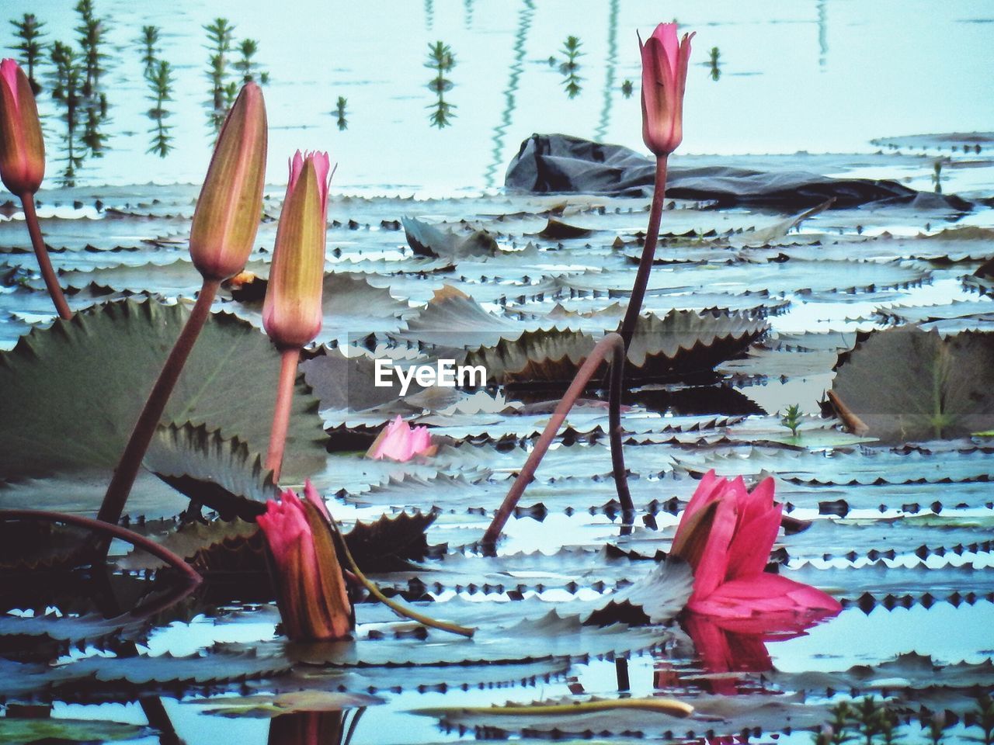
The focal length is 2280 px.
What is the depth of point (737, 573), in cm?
114.7
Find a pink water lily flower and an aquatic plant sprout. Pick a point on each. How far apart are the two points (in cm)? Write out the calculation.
Pink water lily flower: at (741, 554), depth ≈ 114.3 cm
Aquatic plant sprout: at (209, 258), depth ≈ 111.2 cm
Offset in the image plane ≈ 30.1 cm
Depth offset = 114.3 - 111.2 = 3.1 cm
Distance = √(offset in the image plane² + depth offset²) = √(30.1² + 3.1²) = 30.3 cm
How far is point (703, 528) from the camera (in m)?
1.122
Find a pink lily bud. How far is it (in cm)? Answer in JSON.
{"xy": [298, 255], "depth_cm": 117.2}
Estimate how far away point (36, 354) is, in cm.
128.3
